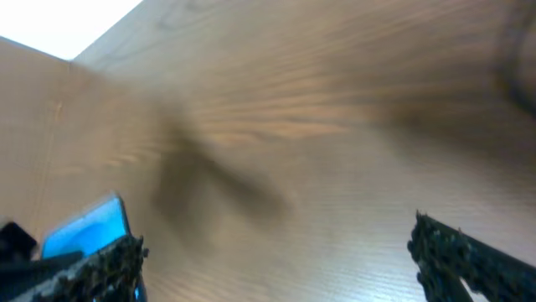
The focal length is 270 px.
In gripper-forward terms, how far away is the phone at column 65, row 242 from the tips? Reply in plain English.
Looking down the gripper's axis, the fingertips are behind the phone at column 65, row 242 by 10.6 cm.

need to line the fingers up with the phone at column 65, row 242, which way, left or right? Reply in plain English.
With the gripper as reference, the phone at column 65, row 242 sits to the left.

